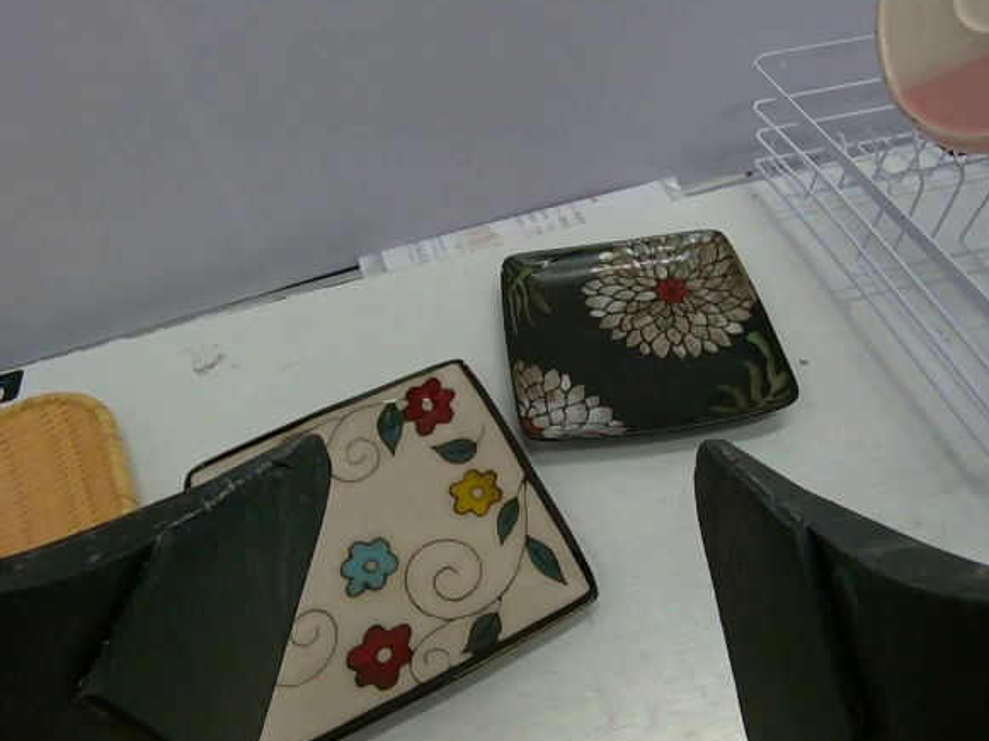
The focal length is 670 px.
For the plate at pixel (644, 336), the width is 197 millimeters.
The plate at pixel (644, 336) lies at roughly 516 millimeters from the camera.
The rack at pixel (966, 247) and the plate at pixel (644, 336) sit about 298 millimeters from each other.
